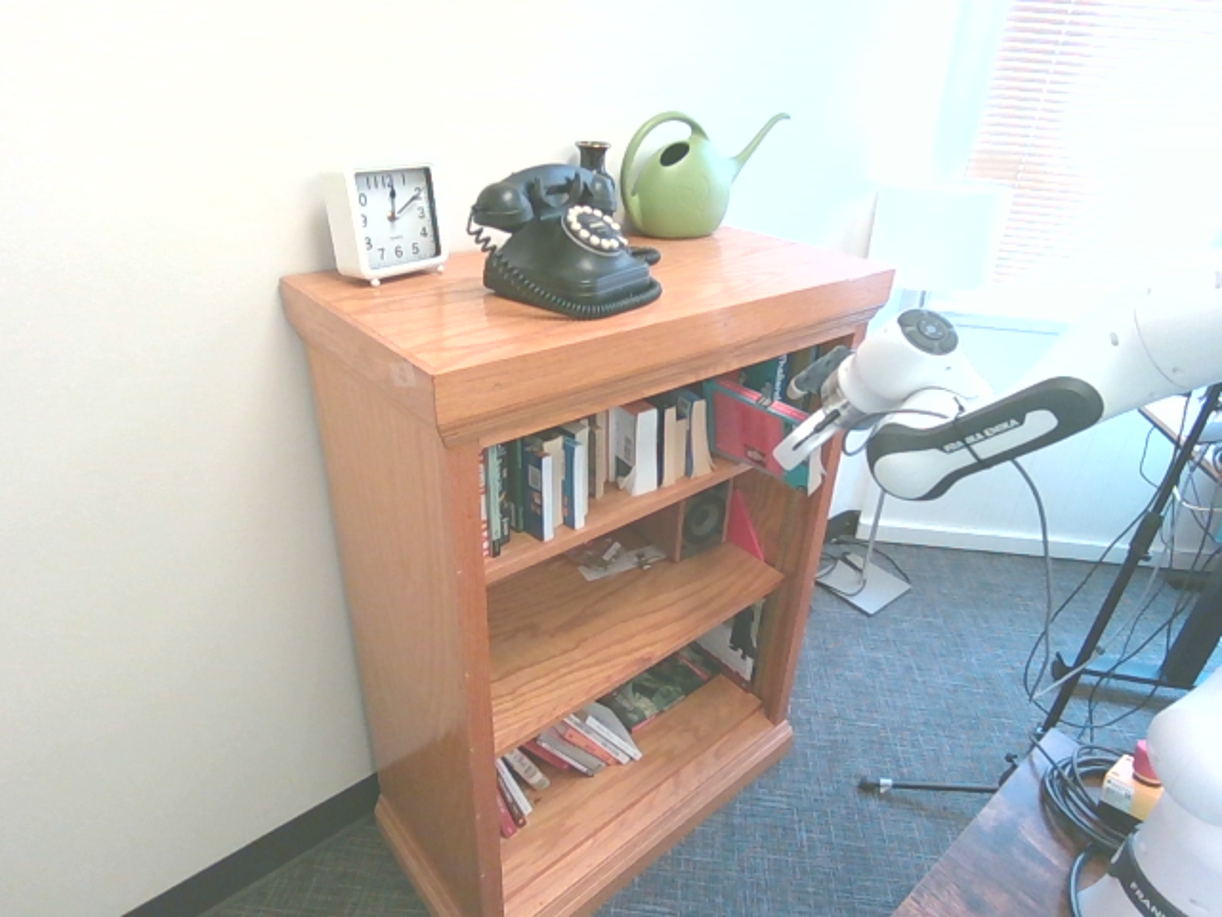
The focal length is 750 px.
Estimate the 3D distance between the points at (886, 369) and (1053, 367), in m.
0.187
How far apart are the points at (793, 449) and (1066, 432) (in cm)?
33.4
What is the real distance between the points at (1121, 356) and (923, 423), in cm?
20.4
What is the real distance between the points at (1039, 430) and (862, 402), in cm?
23.2
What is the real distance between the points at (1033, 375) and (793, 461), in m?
0.328
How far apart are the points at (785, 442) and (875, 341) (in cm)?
18.0
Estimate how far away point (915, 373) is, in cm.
85.0
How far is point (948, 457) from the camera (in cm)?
79.4
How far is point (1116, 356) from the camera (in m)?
0.667
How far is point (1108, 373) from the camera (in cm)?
67.4
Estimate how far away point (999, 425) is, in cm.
73.8
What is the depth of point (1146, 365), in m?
0.654
